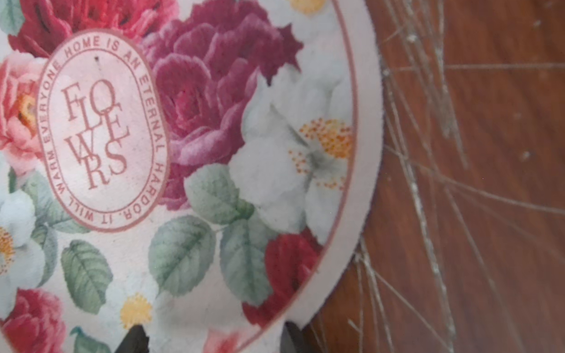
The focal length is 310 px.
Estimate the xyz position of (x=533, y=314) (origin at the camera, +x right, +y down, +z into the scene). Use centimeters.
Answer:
(6.0, 3.2, 9.2)

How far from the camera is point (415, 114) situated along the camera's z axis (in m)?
0.091

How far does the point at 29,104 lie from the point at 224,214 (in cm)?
8.9

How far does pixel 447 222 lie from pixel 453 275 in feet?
0.044

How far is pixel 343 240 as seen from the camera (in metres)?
0.095

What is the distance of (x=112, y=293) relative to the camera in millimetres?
105

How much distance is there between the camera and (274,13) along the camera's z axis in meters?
0.092

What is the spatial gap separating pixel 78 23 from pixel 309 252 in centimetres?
11.0

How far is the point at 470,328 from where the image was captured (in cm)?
9.4

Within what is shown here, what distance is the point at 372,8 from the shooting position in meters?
0.090

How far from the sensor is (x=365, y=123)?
0.092 meters

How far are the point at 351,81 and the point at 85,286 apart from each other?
11.5 cm

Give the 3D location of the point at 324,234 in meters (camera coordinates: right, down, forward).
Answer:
(0.011, 0.016, 0.096)

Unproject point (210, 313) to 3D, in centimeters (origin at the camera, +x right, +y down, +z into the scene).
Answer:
(-2.5, 4.3, 10.1)

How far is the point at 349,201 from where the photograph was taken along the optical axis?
0.094 m

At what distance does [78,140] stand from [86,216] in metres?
0.027

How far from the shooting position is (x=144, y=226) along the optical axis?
0.102 m

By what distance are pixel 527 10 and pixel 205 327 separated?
11.9cm
